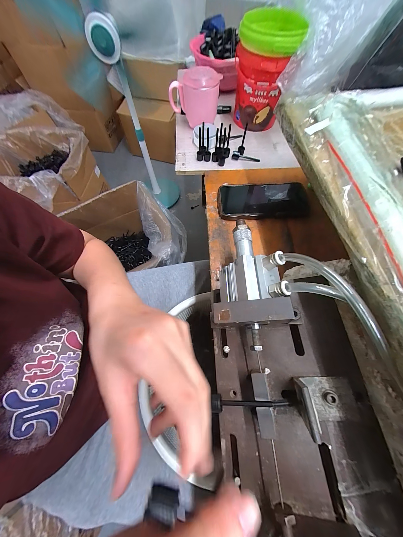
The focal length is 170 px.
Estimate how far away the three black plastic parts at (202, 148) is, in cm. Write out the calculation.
Edges: (203, 122), (203, 160)
True span ≈ 8.3 cm
Apparent span = 160 - 122 = 38 px
Distance from the camera = focal length × true span / apparent span = 170 × 8.3 / 38 = 37.1 cm
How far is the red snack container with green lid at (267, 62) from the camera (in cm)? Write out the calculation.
Edges: (282, 7), (238, 126)
True span ≈ 28.1 cm
Apparent span = √((282 - 238)² + (126 - 7)²) = 127 px
Distance from the camera = focal length × true span / apparent span = 170 × 28.1 / 127 = 37.6 cm
